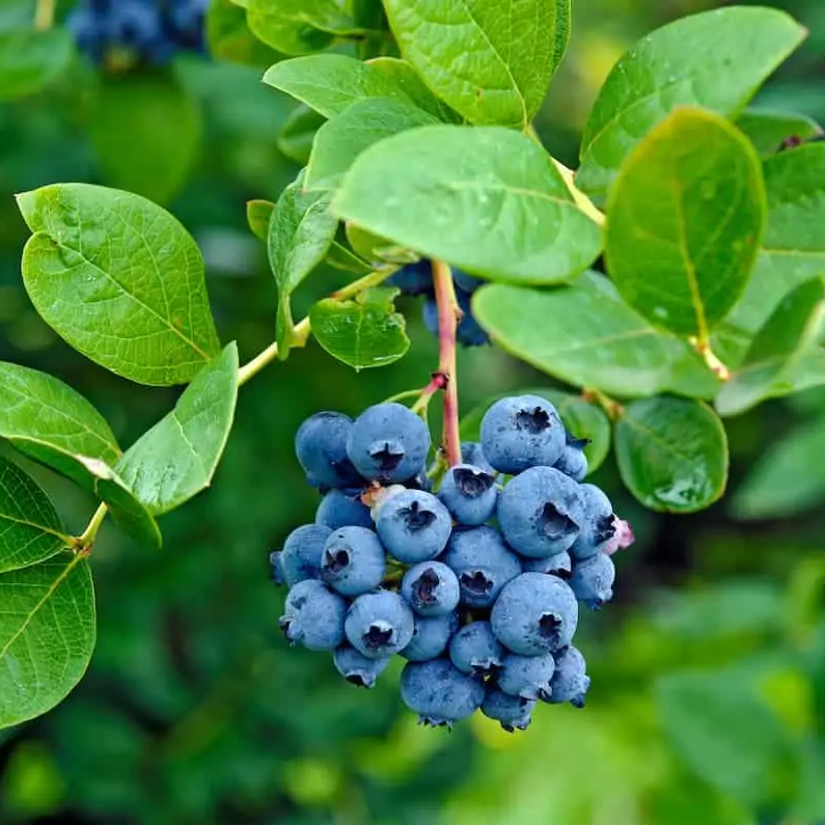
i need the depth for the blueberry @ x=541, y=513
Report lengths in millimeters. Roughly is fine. 311
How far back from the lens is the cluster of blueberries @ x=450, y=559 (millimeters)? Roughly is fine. 318
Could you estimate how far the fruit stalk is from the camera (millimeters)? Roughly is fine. 324
